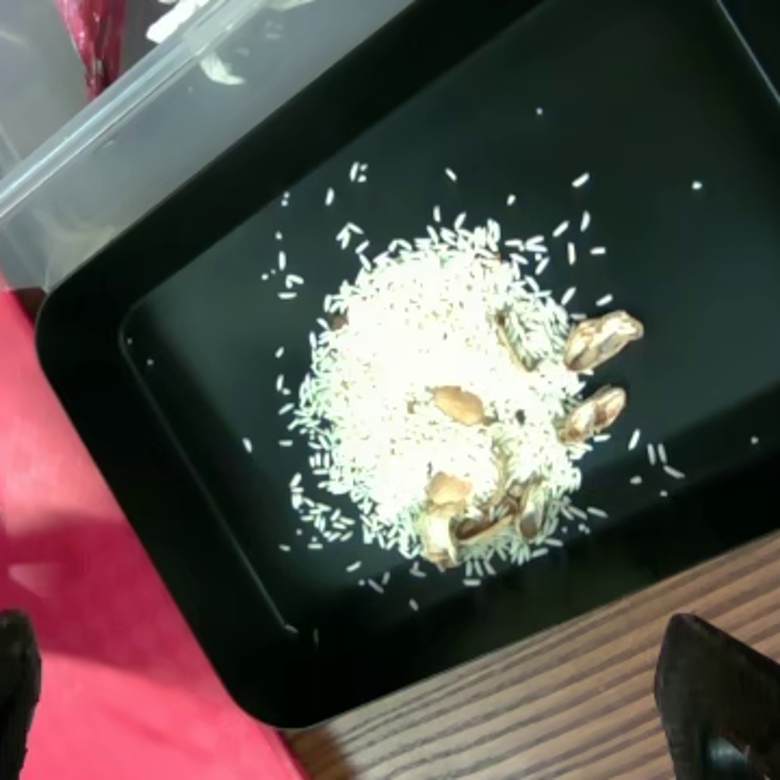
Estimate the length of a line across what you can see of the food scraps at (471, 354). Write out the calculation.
True span ≈ 12.3 cm
Opposite edges: (406, 555), (509, 240)
Span in the image = √((509 - 406)² + (555 - 240)²) = 331 px
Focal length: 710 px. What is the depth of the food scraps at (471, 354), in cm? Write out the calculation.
Depth = focal length · true span / span in the image = 710 · 12.3 / 331 = 26.4 cm
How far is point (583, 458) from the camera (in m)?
0.246
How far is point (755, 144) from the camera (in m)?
0.219
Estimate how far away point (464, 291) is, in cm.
24.8
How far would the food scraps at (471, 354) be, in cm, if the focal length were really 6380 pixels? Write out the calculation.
Depth = focal length · true span / span in the image = 6380 · 12.3 / 331 = 237.1 cm
